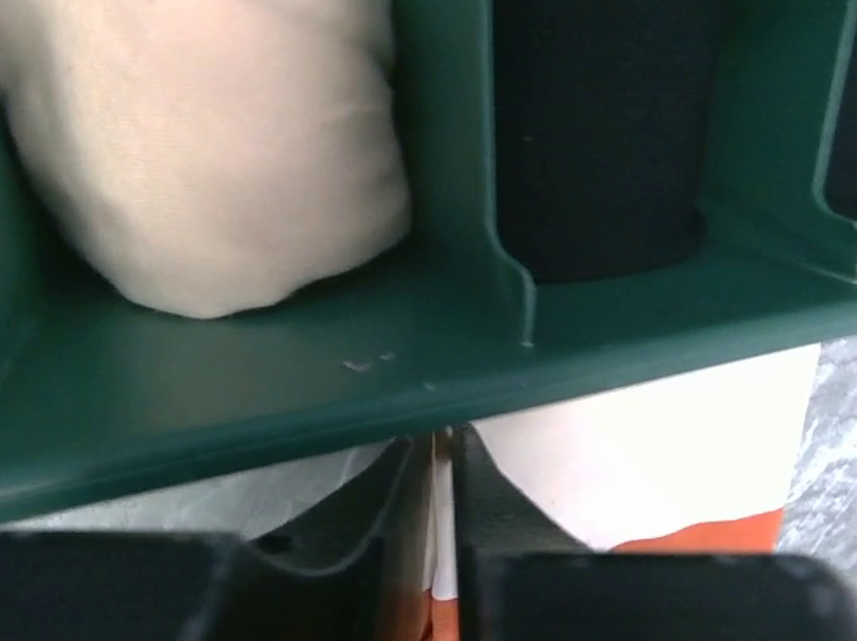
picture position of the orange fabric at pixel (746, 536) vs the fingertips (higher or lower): lower
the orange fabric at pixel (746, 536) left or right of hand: right
